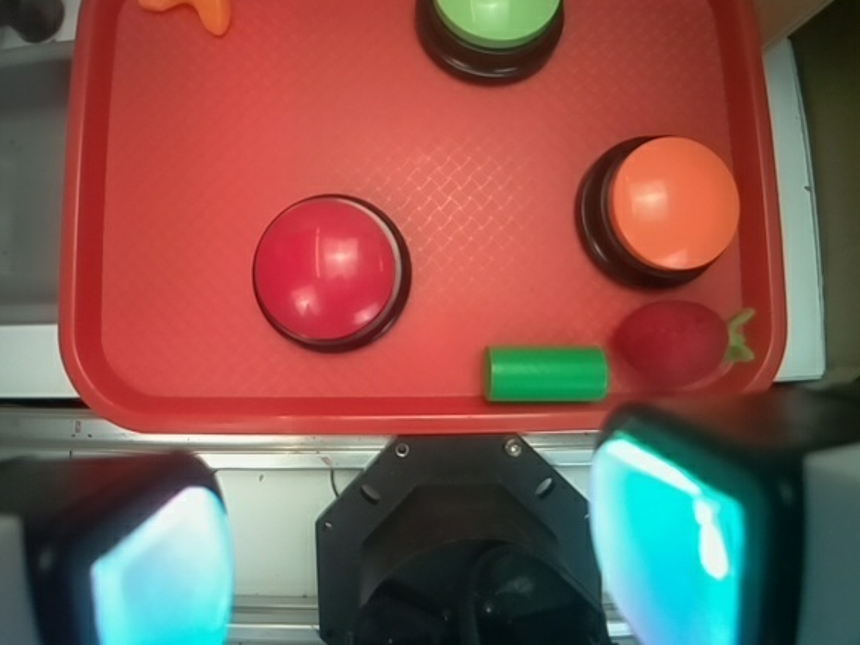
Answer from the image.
Q: What's the green cylinder's width, in millimeters? Number only.
A: 30
Q: How long is the green cylinder, measured along its longest visible side, in millimeters? Number only.
A: 66
Q: In this picture, how far from the camera is the orange button at <671, 205>, in millimeters? Number only.
A: 253
Q: From the larger red button at <323, 268>, how far is the green cylinder at <545, 373>, in millimeters? Number only.
A: 127
